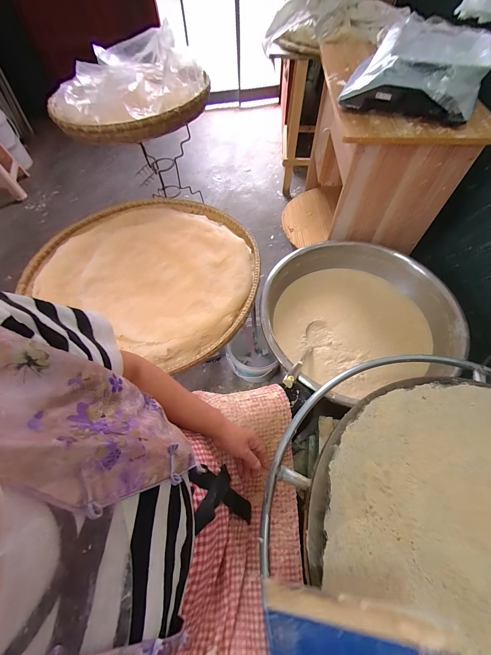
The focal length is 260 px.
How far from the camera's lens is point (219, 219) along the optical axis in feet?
3.510

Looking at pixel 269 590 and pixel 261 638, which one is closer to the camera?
pixel 269 590

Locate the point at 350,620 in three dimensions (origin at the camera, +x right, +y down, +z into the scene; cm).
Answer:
(11.0, 30.9, 27.8)

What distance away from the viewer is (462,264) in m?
1.044

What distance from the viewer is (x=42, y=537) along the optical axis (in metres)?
0.175

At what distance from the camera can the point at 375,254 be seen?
0.952 meters

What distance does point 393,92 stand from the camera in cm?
67.6

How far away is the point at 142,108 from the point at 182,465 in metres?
1.420

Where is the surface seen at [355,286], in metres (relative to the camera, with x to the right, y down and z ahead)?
(0.405, -0.152, 0.969)

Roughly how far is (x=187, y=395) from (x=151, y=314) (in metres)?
0.416

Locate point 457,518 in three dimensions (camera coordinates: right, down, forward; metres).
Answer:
(0.342, 0.308, 0.424)

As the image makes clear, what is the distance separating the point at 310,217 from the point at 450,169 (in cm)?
65.1

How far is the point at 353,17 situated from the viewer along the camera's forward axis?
100.1 centimetres

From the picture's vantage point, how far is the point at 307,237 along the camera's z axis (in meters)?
1.350

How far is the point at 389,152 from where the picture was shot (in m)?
0.725

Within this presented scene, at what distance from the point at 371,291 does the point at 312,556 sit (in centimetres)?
80.4

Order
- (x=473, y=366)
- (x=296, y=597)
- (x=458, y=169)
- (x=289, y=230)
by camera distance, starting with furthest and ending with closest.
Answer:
(x=289, y=230), (x=458, y=169), (x=473, y=366), (x=296, y=597)

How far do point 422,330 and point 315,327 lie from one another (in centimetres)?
32.5

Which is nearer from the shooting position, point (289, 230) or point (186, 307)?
point (186, 307)

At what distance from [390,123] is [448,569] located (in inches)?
38.02

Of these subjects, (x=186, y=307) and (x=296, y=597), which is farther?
(x=186, y=307)

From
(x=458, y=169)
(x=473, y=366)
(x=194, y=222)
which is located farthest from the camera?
(x=194, y=222)

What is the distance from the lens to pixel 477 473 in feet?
1.496
